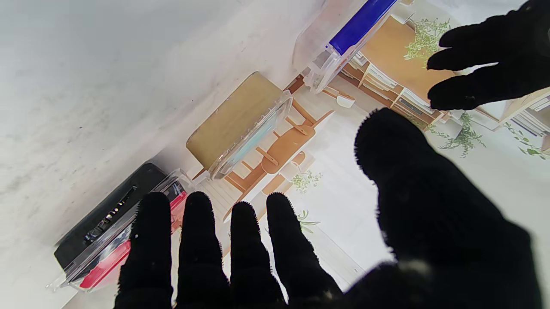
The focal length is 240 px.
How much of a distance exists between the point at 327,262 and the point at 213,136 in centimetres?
39.8

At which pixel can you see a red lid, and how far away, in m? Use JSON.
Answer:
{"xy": [109, 264], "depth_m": 0.244}

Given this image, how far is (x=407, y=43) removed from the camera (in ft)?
2.469

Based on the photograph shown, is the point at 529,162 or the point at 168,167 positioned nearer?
the point at 168,167

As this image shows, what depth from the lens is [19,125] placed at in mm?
117

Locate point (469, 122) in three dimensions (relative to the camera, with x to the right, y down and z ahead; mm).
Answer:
(613, -108, 704)

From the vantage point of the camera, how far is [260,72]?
344 millimetres

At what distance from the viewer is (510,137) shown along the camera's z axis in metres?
0.695

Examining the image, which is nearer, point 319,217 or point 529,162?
point 319,217

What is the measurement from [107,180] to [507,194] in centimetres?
87.9

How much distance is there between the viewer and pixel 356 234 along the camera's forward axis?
55.2cm

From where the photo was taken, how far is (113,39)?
0.408 ft

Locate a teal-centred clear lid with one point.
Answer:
(252, 142)

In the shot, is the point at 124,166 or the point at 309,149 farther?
the point at 309,149

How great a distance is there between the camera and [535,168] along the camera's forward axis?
0.652m

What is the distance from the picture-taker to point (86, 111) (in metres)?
0.145

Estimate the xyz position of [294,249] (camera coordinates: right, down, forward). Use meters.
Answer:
(0.014, 0.047, 0.121)

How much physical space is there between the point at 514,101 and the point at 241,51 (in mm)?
979

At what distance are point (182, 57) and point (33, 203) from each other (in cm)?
15.0
